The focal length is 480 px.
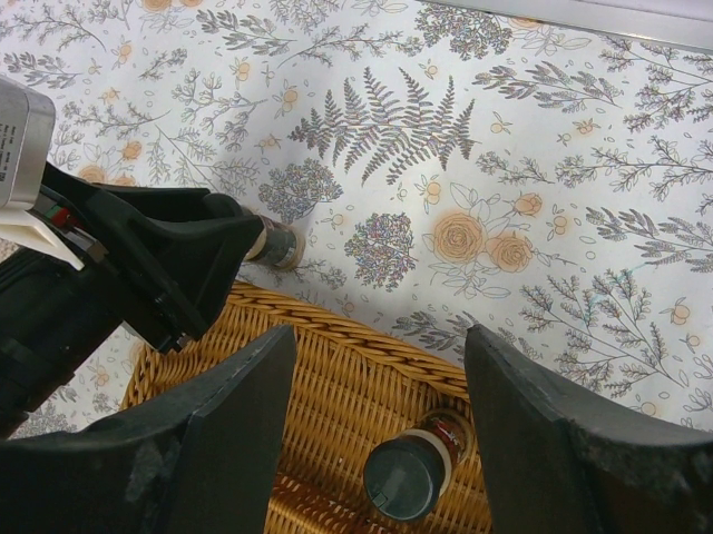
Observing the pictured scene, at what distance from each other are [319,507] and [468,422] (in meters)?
0.120

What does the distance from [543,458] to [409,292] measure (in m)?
0.298

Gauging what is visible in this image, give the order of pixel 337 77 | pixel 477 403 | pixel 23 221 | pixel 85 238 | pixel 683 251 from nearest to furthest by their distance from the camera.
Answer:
pixel 477 403 → pixel 23 221 → pixel 85 238 → pixel 683 251 → pixel 337 77

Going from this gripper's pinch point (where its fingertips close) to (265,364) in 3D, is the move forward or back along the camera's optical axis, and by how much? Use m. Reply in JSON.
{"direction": "back", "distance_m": 0.034}

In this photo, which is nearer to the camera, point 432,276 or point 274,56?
point 432,276

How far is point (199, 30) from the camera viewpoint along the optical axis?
46.6cm

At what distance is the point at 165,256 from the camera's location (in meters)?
0.237

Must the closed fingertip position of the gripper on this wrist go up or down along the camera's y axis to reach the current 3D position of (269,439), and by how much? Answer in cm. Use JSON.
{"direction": "down", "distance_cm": 2.2}

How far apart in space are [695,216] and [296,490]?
1.118 ft

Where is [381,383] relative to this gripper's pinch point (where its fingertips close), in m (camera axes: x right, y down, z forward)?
(0.012, 0.067, 0.211)

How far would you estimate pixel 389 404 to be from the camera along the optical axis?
357mm

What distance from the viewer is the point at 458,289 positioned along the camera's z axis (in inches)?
14.20

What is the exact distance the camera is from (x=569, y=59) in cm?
35.9

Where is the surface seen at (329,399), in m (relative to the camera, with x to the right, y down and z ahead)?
(-0.021, 0.103, 0.372)

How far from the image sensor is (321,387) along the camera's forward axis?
37.3 cm

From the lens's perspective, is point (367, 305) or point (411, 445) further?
point (367, 305)

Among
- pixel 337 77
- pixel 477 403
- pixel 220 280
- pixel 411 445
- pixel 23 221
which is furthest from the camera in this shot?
pixel 337 77

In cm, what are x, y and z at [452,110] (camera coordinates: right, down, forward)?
(7.7, -12.4, 38.1)

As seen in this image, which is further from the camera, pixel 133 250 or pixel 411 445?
pixel 411 445

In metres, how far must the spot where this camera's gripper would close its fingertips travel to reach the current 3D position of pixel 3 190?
0.145

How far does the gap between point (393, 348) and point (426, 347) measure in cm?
6.3

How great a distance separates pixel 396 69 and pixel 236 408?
0.366 meters

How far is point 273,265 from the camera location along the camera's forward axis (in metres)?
0.392

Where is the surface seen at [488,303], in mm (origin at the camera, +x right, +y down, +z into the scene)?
(98, 27, 353)

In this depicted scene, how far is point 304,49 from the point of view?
42.9 centimetres

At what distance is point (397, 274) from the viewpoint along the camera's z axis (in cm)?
37.7

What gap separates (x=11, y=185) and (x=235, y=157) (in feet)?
0.865
